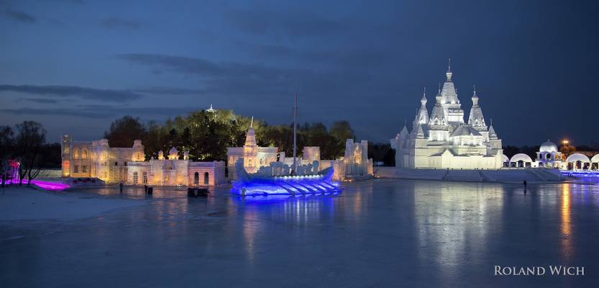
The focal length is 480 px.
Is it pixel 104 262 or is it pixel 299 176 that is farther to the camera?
pixel 299 176

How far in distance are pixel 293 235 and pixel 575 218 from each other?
45.6 ft

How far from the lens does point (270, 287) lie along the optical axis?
11383 millimetres

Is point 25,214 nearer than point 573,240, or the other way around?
point 573,240

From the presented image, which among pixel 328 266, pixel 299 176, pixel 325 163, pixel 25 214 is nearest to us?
pixel 328 266

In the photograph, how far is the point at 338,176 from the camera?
52.3 metres

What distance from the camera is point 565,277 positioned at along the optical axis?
1224 cm

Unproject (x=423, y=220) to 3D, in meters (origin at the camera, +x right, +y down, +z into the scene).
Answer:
(5.61, 3.47, 21.97)

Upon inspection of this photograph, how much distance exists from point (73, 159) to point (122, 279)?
4207cm

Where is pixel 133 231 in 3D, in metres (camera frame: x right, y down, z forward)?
(-6.41, 3.37, 18.70)

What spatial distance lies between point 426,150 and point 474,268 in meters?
53.8

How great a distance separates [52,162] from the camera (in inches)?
2926

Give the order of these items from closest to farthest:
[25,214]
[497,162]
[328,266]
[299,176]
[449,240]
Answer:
1. [328,266]
2. [449,240]
3. [25,214]
4. [299,176]
5. [497,162]

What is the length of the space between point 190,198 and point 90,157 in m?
23.2

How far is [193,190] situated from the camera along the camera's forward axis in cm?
3250

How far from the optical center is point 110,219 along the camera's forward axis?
21.7m

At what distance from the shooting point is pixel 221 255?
1463 centimetres

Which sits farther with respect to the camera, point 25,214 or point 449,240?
point 25,214

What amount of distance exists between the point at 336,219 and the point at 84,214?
11996 millimetres

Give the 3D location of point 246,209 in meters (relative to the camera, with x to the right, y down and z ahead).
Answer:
(-2.81, 3.48, 25.61)

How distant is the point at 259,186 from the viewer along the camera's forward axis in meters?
34.7

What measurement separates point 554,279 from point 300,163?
112 ft

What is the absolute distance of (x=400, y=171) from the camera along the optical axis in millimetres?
60531
